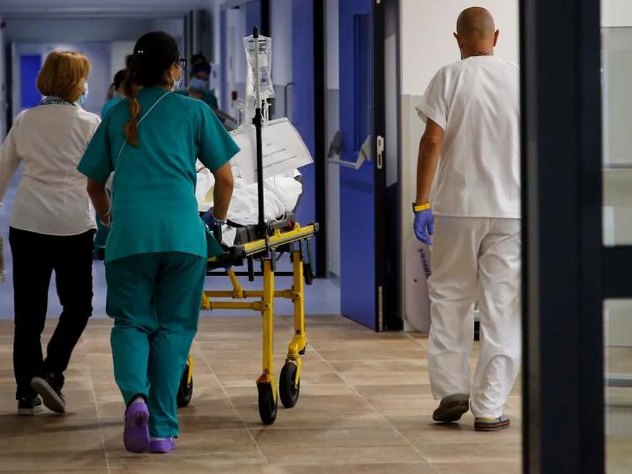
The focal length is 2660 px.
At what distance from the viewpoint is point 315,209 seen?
63.4 feet

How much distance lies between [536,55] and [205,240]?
15.2 feet

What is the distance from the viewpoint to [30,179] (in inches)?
382

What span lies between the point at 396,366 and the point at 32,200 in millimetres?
2855

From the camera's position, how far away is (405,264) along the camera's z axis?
13.8 m

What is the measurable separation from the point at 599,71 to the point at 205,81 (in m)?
16.6

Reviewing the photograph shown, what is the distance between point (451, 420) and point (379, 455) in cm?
93

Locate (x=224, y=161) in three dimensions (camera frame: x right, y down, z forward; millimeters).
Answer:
(-302, -246, 8718)

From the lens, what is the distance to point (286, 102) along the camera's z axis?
2033cm

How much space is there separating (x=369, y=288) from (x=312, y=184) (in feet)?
16.7

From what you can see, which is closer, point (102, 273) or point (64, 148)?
point (64, 148)

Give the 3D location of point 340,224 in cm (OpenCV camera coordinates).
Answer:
(14, -7, 1517)

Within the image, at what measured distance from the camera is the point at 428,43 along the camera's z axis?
13749 millimetres

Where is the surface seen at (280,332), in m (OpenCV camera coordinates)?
(-0.19, 0.51, 14.07)

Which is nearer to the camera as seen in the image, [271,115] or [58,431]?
[58,431]

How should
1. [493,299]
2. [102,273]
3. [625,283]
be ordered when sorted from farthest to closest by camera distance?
[102,273] → [493,299] → [625,283]

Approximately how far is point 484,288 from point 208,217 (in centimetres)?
123

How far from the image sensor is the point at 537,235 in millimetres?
4216

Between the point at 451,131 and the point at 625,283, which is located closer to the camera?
the point at 625,283

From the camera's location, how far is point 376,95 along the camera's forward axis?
45.8 ft

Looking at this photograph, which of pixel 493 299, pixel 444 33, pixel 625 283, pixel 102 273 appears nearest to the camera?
pixel 625 283

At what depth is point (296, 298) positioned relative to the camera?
33.2 feet

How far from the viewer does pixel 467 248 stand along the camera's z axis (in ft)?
30.6
